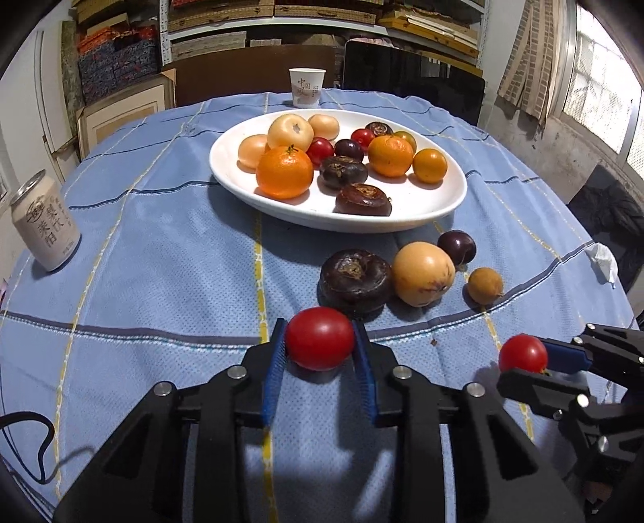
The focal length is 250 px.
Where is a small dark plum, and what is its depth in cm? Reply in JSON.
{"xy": [457, 246], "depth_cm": 16.2}
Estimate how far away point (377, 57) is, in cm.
193.9
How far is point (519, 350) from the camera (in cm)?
8.8
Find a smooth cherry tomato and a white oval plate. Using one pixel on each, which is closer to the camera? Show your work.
Smooth cherry tomato: pixel (320, 338), depth: about 10.2 cm
White oval plate: pixel (242, 177), depth: about 21.4 cm
Depths: 10.2 < 21.4
Closer to the camera: smooth cherry tomato
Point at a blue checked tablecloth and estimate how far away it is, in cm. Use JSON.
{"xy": [161, 258], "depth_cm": 16.2}
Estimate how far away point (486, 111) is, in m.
1.190
